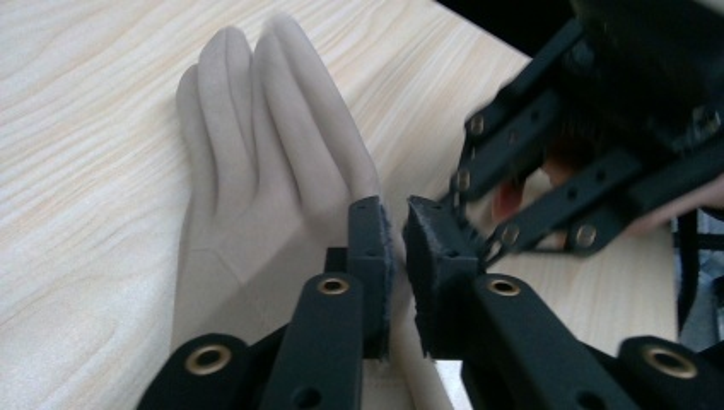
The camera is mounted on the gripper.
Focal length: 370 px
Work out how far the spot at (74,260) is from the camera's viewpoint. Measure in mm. roughly 141 mm
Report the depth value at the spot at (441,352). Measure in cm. roughly 7.8 cm
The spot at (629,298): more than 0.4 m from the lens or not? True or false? false
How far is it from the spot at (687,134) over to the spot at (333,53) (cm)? roughly 20.3 cm
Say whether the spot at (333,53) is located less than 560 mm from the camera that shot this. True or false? true
